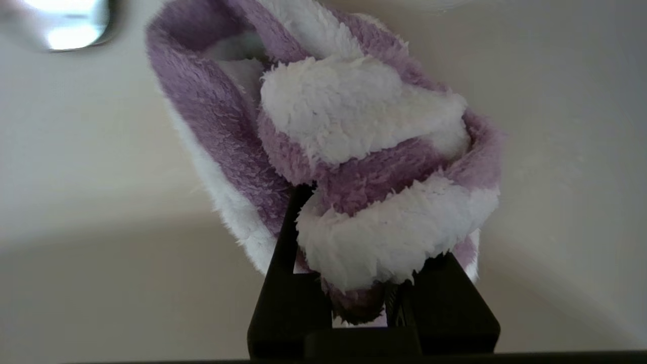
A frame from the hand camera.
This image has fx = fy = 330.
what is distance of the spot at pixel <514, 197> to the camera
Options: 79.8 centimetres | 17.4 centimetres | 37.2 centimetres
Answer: 17.4 centimetres
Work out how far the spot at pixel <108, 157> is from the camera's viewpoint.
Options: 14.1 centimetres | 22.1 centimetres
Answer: 22.1 centimetres
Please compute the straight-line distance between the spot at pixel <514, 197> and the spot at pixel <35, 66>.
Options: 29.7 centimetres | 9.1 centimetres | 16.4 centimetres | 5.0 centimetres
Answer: 29.7 centimetres
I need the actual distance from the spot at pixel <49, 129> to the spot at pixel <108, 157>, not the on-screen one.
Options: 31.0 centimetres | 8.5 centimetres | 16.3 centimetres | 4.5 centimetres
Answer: 4.5 centimetres
